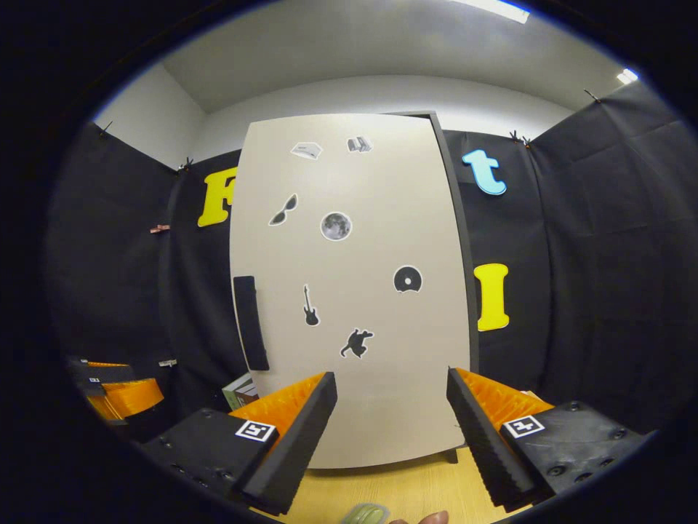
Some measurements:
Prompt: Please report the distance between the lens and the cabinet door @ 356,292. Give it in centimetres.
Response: 36.2 cm

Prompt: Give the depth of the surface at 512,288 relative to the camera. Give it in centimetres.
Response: 82.5 cm

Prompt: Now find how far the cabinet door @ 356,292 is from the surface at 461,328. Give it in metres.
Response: 0.185 m

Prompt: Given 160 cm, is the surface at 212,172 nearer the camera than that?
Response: Yes

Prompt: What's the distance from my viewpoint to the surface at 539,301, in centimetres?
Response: 79.8 cm

